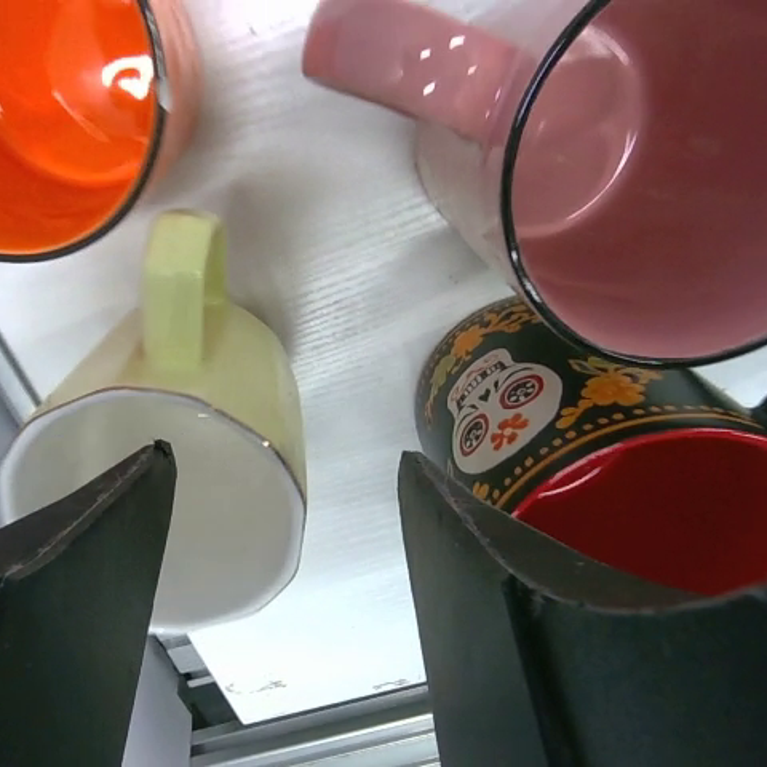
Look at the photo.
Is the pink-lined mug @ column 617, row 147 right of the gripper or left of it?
right
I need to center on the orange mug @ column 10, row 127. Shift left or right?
left
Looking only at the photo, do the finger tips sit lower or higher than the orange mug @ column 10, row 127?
lower
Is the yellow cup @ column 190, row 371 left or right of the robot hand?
left
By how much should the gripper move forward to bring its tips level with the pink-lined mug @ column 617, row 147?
approx. 13.0 centimetres
